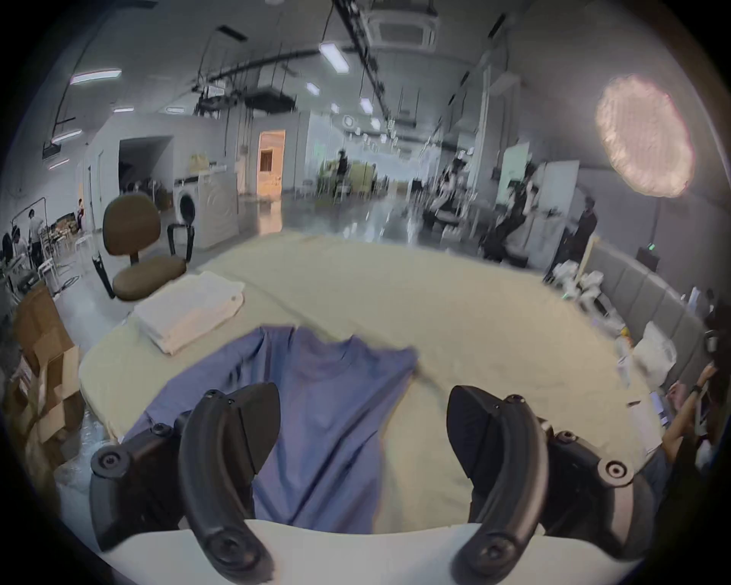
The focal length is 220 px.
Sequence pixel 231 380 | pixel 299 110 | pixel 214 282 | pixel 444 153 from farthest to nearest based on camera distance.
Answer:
pixel 444 153
pixel 299 110
pixel 214 282
pixel 231 380

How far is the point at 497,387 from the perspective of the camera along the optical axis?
0.34m

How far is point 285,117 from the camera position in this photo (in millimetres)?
4936

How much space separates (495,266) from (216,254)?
2.34 meters

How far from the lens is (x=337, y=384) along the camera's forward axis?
12.41 inches

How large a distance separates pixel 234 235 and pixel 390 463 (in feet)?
8.96

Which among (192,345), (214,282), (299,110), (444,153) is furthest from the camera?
(444,153)

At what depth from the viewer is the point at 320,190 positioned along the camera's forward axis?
5.97 m

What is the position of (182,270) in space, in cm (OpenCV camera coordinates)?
(-94.5, -11.9, 84.3)

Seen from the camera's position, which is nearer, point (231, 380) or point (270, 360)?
point (231, 380)

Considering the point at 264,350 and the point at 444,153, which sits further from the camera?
the point at 444,153

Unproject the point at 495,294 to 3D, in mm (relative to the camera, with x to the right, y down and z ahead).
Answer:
(476, 3, 704)

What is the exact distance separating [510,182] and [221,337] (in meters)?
3.39

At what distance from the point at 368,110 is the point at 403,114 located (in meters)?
1.20

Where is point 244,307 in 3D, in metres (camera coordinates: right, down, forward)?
(-0.292, 0.034, 0.467)

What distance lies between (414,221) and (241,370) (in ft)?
15.01

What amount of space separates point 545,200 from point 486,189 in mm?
2869

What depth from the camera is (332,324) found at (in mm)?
462

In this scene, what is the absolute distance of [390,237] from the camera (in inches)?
119.25

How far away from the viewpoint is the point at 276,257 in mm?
749

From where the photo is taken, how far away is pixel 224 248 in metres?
1.93

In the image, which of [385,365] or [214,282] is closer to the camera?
[385,365]

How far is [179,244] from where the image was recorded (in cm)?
191.8
